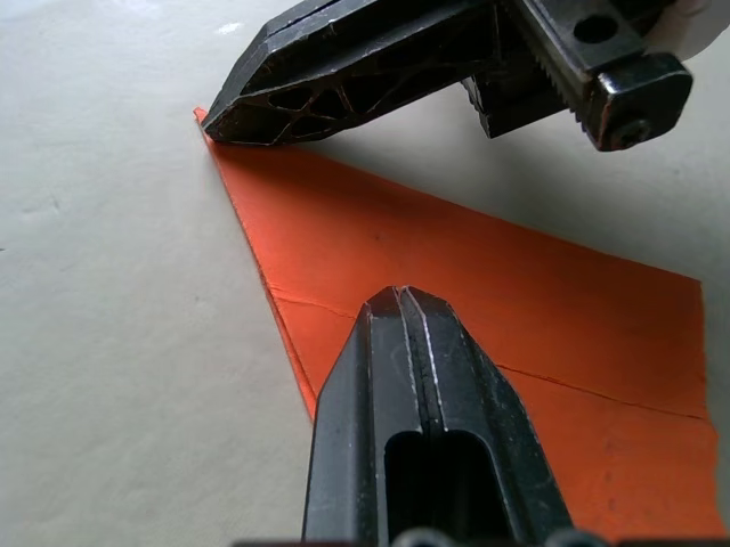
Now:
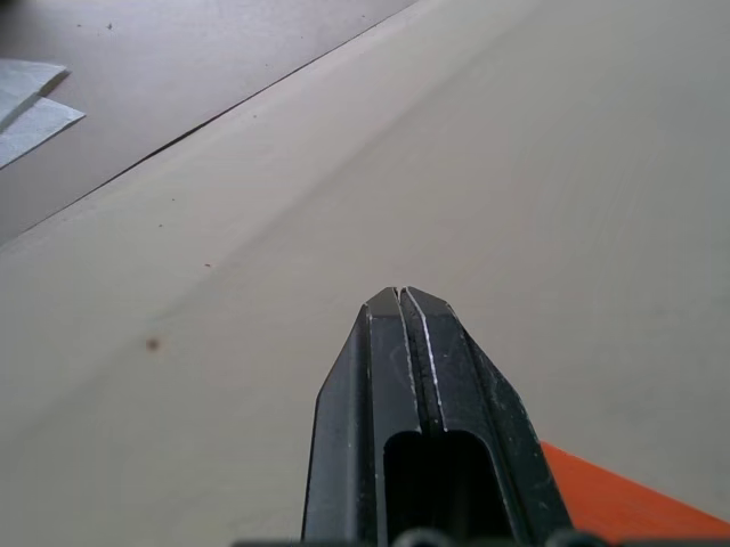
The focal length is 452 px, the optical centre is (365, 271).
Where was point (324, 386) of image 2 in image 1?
on the gripper
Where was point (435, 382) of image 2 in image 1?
on the gripper
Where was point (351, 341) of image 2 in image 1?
on the gripper
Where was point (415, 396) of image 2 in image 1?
on the gripper
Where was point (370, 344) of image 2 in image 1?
on the gripper
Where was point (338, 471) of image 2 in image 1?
on the gripper
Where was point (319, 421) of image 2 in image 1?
on the gripper
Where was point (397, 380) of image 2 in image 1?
on the gripper
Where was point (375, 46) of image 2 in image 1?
out of view
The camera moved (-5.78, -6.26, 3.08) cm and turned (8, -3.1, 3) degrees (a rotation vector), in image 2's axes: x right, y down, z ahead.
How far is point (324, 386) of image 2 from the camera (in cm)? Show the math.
Match in image 1: it moves with the camera, so can't triangulate
Estimated depth ~ 7.0 cm
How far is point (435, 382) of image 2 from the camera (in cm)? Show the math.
Match in image 1: it moves with the camera, so can't triangulate
Estimated depth ~ 6.4 cm
